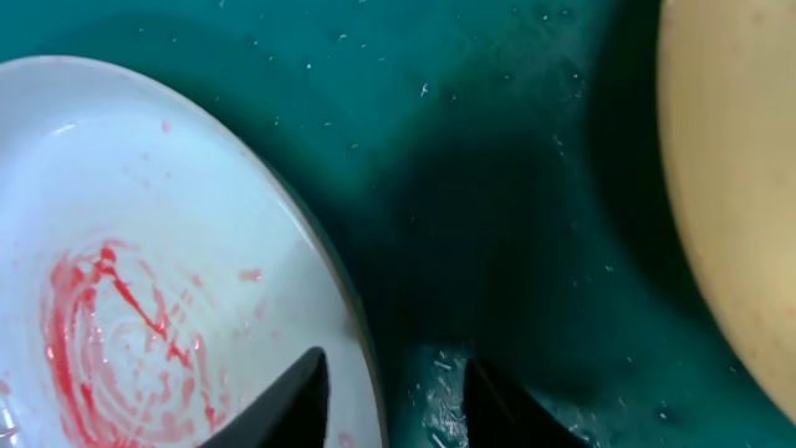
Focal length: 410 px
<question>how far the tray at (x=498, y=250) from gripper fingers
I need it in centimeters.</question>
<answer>3.7 cm</answer>
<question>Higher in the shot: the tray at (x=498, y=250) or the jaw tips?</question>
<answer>the tray at (x=498, y=250)</answer>
